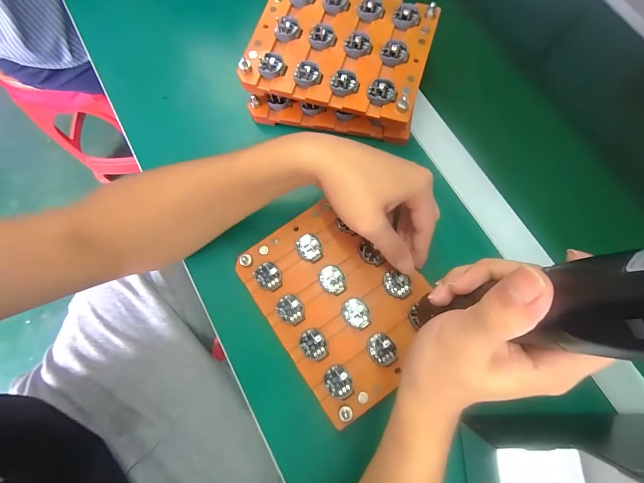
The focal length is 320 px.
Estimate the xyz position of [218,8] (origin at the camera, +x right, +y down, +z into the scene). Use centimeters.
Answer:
(-17.4, -39.4, 54.8)

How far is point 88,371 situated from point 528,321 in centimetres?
49.0

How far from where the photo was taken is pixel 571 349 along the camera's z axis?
5.74 inches

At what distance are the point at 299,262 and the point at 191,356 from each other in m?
0.22

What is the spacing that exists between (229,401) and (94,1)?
0.72 meters

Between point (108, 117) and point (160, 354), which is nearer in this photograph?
point (160, 354)

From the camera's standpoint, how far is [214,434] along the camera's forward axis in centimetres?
40.1

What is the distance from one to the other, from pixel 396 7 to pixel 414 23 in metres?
0.03

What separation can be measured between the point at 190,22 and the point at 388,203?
22.01 inches

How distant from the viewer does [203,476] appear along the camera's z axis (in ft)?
1.24

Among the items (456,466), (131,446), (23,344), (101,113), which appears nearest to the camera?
(456,466)

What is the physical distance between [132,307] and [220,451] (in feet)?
0.70

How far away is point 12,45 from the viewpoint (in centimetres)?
63.5

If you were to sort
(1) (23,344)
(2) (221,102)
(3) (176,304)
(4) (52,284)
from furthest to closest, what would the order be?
(1) (23,344) > (2) (221,102) > (3) (176,304) > (4) (52,284)

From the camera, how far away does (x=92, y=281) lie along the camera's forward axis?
31.9 cm

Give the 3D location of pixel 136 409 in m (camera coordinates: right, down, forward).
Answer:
(-0.230, 0.208, 0.402)

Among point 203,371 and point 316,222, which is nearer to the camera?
point 316,222

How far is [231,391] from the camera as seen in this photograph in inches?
16.64

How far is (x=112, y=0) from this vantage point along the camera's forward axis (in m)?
0.57

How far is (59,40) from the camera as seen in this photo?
2.139 feet

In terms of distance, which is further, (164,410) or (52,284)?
(164,410)

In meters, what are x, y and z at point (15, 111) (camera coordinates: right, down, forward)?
(-1.528, -0.649, 1.616)

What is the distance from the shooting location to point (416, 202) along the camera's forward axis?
0.28m
